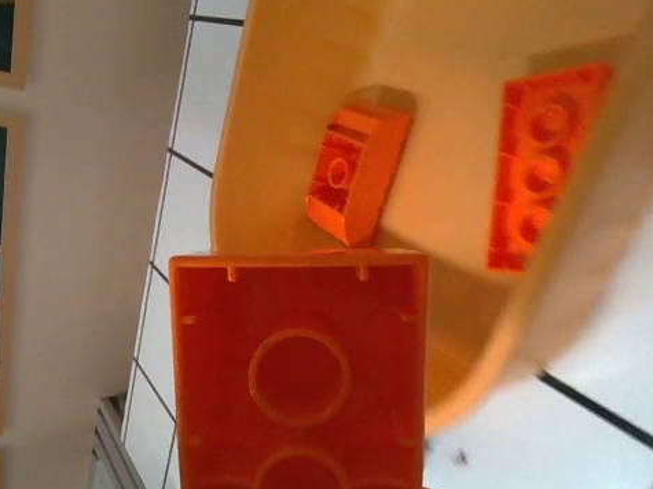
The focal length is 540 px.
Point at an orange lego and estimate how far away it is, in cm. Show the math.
Position in the image: (300, 349)
Endpoints: (179, 447), (421, 447)
Size in pixels = 421 - 179 = 242 px
Real size: about 3.1 cm
Depth = focal length * real size / size in pixels = 540 * 3.1 / 242 = 6.9 cm
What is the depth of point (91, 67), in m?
0.440
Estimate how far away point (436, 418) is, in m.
0.147
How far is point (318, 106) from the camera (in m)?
0.248
